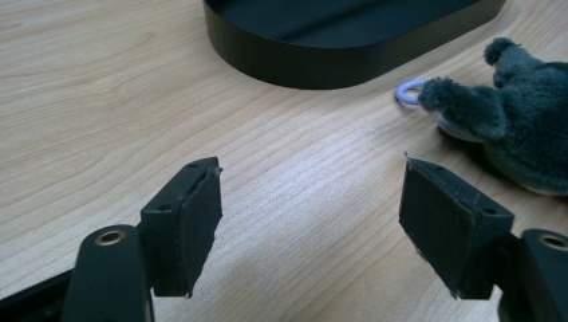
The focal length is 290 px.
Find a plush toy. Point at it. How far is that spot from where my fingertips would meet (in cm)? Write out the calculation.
Where the fingertips would meet: pixel (308, 180), depth ≈ 11.4 cm
Plush toy: pixel (509, 117), depth ≈ 13.2 cm
Ahead = object depth - fingertip depth = 13.2 - 11.4 = 1.8 cm
Right of the fingertips ≈ 9.4 cm
Down from the fingertips ≈ -2.8 cm
Distance = √(ahead² + right² + down²) = √(1.8² + 9.4² + (-2.8)²) = 10.0 cm
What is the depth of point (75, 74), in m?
0.182
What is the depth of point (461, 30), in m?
0.229
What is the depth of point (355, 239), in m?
0.131
